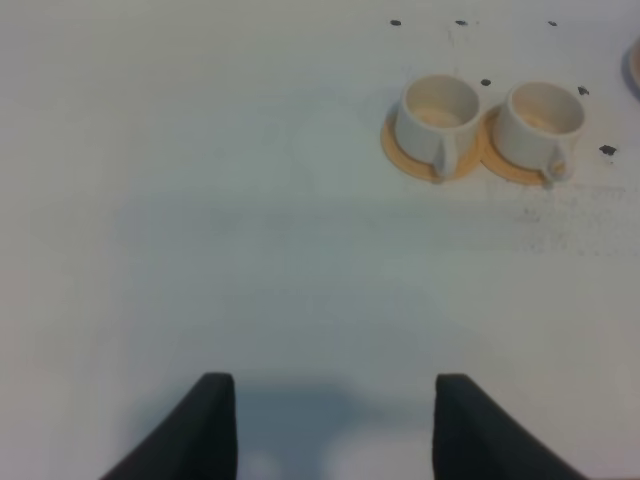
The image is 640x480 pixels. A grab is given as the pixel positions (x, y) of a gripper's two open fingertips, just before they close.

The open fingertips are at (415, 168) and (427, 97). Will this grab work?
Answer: No

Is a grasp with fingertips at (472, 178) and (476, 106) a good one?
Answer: Yes

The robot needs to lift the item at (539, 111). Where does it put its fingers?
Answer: [[494, 101], [518, 180]]

